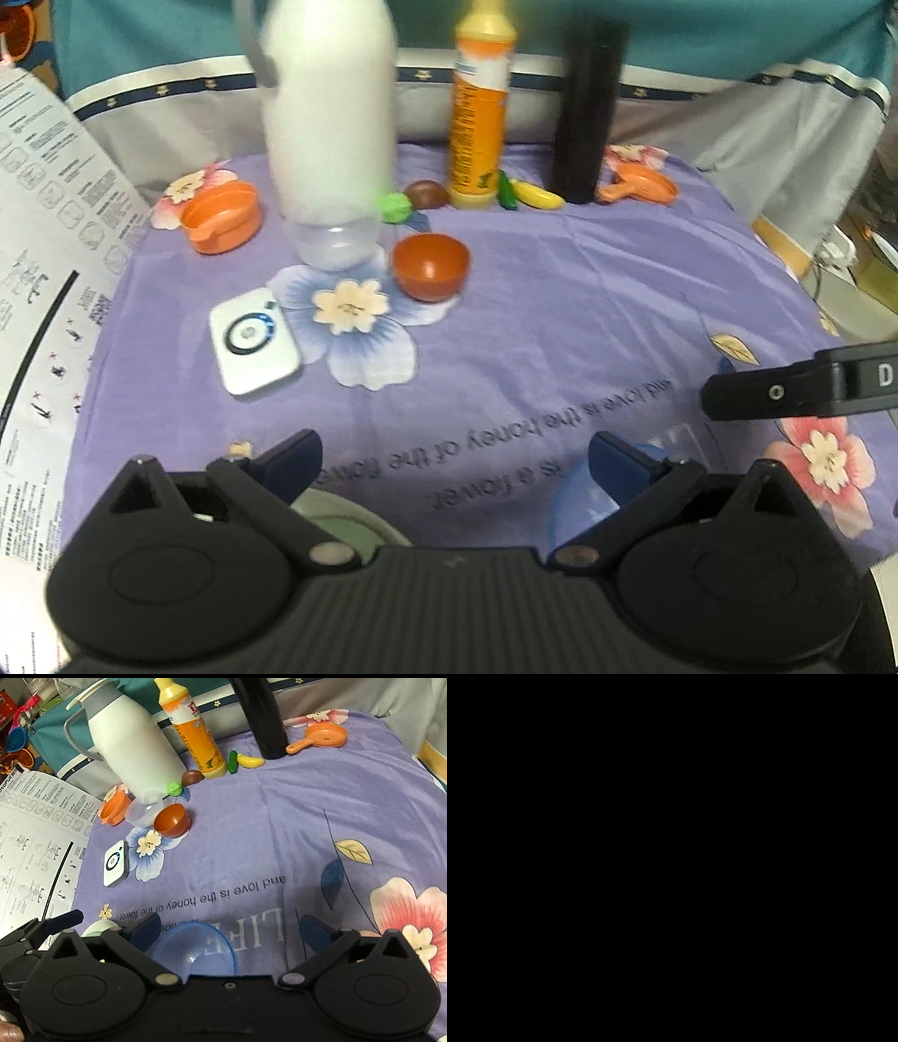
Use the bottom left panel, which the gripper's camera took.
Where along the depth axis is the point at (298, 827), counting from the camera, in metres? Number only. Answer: 0.280
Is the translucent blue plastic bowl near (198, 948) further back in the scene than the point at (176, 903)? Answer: No
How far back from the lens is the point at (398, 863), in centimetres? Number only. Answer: 19.4
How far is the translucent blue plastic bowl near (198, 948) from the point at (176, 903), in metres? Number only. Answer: 0.075
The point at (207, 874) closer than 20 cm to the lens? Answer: No
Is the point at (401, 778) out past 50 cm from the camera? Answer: No
